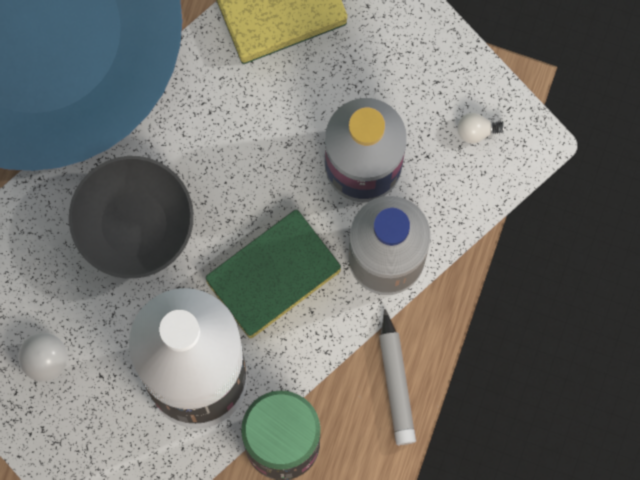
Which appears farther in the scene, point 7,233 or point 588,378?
point 588,378

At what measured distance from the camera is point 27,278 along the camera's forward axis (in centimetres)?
225.2

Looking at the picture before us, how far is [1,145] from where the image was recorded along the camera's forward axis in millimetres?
2257

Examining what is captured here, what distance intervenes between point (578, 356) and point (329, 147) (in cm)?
96.2

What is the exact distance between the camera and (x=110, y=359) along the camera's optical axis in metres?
2.239

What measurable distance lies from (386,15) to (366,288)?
0.825 ft

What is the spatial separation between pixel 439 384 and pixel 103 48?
0.427 m

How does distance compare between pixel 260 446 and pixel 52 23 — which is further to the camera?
pixel 52 23

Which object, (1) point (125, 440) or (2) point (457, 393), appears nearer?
(1) point (125, 440)

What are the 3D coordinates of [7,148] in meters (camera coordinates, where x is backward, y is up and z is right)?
(-2.256, 0.081, -0.278)

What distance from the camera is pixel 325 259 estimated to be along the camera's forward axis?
2231mm

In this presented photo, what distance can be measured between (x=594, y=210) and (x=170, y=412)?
1058 mm

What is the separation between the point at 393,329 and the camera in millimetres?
2231

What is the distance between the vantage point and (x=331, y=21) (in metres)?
2.265

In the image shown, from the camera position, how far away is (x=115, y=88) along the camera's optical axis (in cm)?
227.3

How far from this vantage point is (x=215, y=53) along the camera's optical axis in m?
2.288

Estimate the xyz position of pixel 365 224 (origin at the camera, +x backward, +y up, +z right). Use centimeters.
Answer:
(-213.2, 1.3, 3.8)

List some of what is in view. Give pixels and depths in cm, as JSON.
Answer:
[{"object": "can", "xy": [281, 435], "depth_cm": 210.6}, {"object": "sponge", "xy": [273, 273], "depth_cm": 222.9}]
